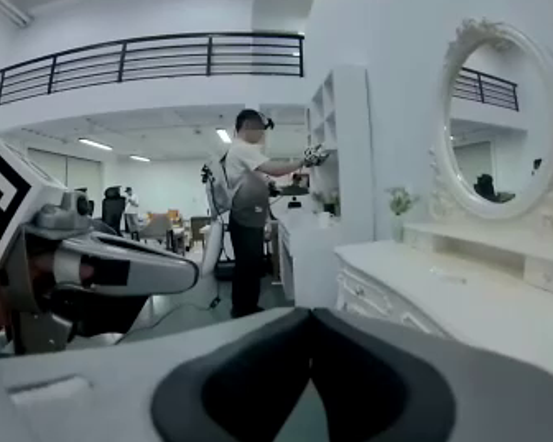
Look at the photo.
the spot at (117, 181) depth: 17.1 ft
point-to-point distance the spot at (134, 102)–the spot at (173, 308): 11.2 ft
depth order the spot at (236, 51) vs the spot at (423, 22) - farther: the spot at (236, 51)
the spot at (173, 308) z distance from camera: 7.8 ft
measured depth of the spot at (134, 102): 12.2 ft
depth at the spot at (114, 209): 10.7 ft
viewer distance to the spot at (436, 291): 1.8 ft
